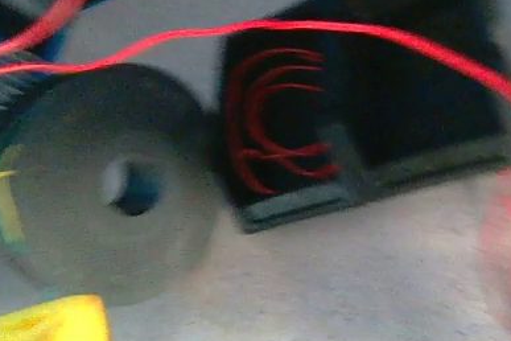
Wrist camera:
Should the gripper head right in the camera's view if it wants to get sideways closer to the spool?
no
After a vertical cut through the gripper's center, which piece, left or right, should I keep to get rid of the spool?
right
